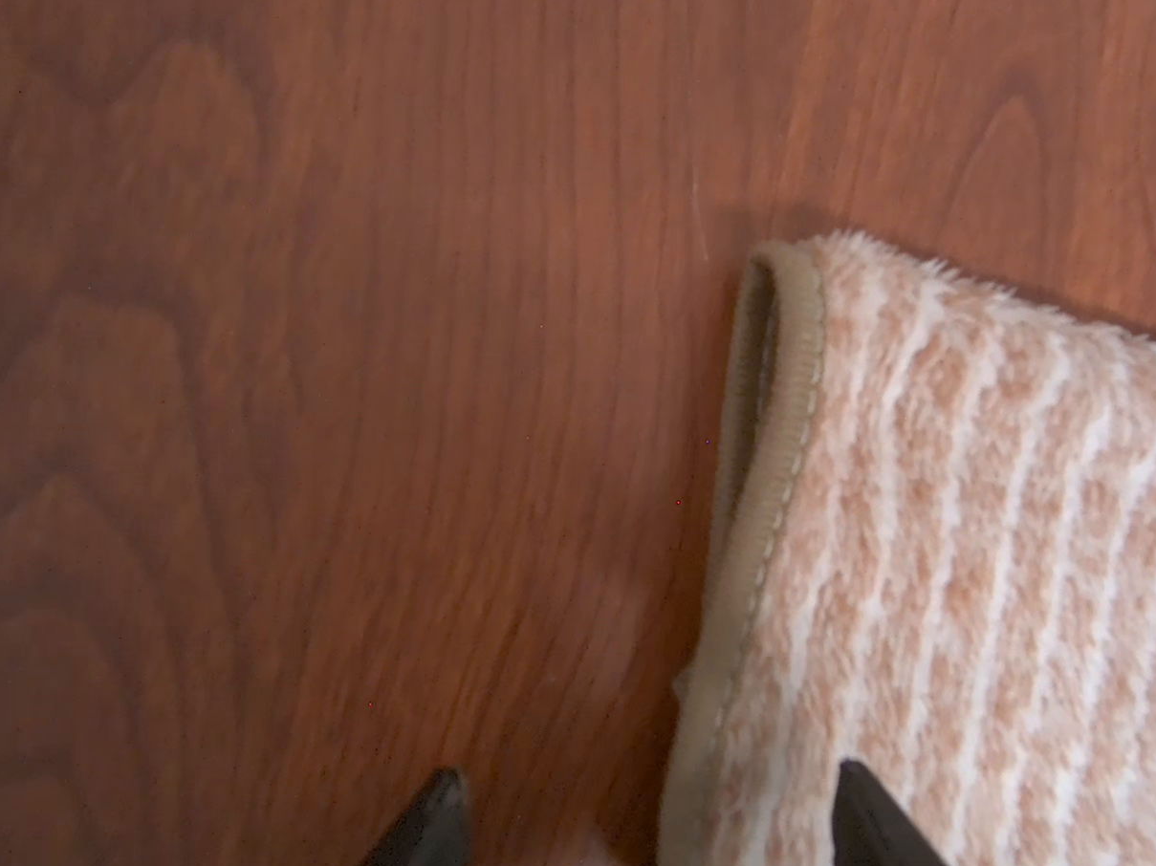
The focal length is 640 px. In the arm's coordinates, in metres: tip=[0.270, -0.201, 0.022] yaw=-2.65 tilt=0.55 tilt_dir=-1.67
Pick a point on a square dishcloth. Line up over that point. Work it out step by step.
Square dishcloth: pixel (1145, 573)
Going straight down, the gripper lands at: (638, 745)
Error right in the picture ≈ 0.094 m
Error up in the picture ≈ 0.022 m
Picture right, in the arm's axes = (cos(yaw), sin(yaw)) = (cos(-2.65), sin(-2.65)) = (-0.882, -0.472)
Picture up, in the arm's axes = (-sin(yaw), cos(yaw)) = (0.472, -0.882)
Move = error right × picture right + error up × picture up = 0.094 × (-0.882, -0.472) + 0.022 × (0.472, -0.882) = (-0.073, -0.064) m
Target = tip + move = (0.270, -0.201) + (-0.073, -0.064) = (0.197, -0.265) m
Distance to move = √((-0.073)² + (-0.064)²) = 0.097 m
Lined up before moving (within 0.02 m)? 0.097 ≥ 0.02, so no
